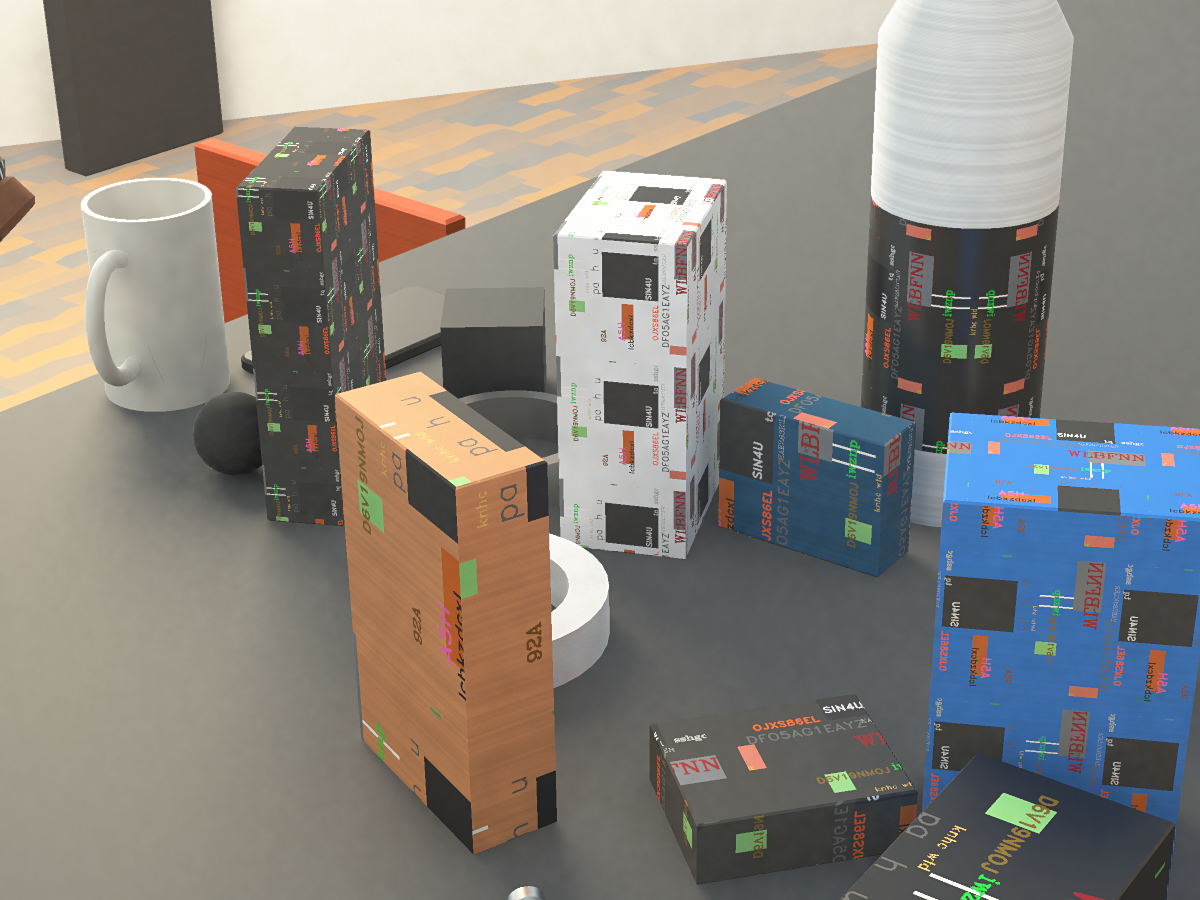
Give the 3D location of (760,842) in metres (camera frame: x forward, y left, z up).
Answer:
(0.780, -0.060, -0.146)

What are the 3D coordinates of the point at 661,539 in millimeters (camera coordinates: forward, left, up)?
(998, -29, -42)

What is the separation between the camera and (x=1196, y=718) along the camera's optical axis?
2.873 ft

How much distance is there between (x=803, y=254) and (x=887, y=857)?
0.722 m

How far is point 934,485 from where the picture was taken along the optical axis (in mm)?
1016

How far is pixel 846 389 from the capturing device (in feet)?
3.834

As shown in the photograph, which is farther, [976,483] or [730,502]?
[730,502]

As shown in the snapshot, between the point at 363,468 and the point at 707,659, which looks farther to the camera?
the point at 707,659

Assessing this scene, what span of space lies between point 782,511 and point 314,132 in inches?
11.59

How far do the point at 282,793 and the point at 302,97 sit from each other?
11.730ft

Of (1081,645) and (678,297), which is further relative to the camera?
(678,297)

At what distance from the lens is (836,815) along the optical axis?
78.3cm

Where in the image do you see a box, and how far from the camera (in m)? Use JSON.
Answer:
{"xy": [816, 475], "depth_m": 0.981}

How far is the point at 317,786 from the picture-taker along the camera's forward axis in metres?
0.841

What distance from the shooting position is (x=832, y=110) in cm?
162.2

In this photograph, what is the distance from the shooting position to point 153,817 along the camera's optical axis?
0.824m

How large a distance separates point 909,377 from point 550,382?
25.4cm

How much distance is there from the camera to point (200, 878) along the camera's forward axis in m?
0.790
